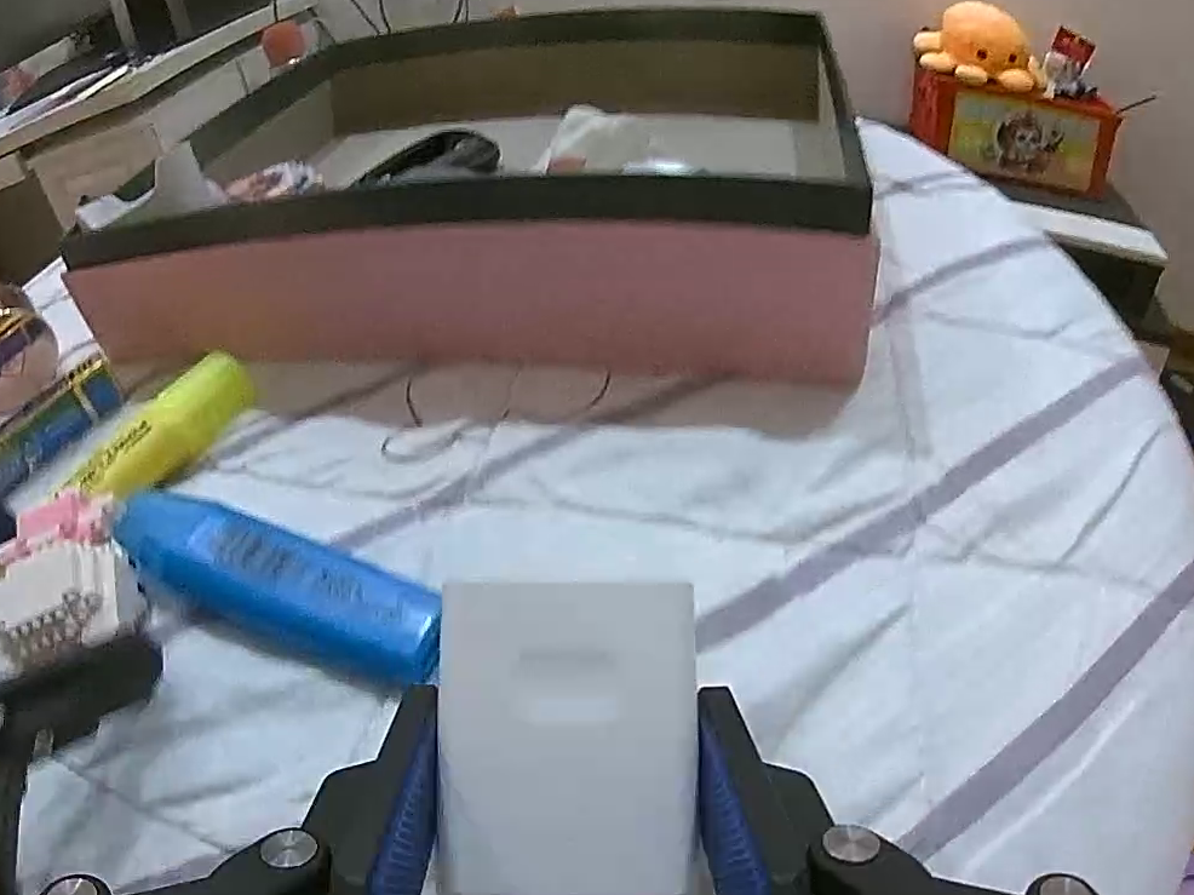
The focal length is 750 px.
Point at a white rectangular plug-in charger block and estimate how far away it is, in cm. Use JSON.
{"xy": [567, 705], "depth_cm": 10.4}
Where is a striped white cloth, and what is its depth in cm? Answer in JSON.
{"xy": [951, 573], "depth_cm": 14.3}
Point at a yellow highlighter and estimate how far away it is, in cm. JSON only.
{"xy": [177, 426], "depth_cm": 20.1}
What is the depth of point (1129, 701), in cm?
11.5
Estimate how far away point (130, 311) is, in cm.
23.3
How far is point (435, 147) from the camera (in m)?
0.302
